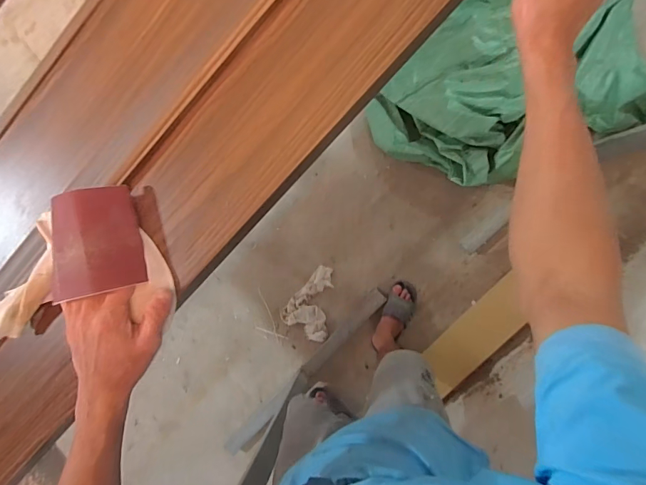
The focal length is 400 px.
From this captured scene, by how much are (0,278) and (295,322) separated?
107.3 centimetres

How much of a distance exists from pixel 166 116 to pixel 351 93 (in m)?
0.185

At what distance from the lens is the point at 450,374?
1.353 metres

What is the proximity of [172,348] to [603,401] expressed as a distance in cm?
146.5

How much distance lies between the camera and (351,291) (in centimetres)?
143.1

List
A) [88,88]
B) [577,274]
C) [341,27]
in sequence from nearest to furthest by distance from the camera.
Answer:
[577,274], [341,27], [88,88]

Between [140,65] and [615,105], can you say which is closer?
[140,65]

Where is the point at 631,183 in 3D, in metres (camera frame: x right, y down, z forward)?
(0.986, -0.188, 1.274)

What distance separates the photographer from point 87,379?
1.262 ft

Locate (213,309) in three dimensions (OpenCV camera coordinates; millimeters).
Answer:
(-405, 246, 1474)

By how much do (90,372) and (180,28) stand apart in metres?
0.347

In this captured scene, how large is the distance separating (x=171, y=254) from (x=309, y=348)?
44.28 inches

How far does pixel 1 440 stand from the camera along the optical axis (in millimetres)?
459

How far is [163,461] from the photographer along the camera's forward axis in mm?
1551

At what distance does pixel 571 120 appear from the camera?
351 millimetres

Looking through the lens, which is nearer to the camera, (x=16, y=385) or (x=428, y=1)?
(x=428, y=1)

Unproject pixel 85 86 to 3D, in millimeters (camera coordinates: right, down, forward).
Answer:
(-246, -161, 412)

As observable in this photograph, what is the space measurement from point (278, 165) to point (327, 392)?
3.945 ft

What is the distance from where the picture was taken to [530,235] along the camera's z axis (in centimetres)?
36.4

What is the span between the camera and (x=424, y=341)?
1400 millimetres

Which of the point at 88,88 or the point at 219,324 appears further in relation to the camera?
the point at 219,324

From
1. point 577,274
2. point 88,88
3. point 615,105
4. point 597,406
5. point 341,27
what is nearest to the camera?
point 597,406

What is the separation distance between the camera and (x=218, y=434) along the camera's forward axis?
1585mm
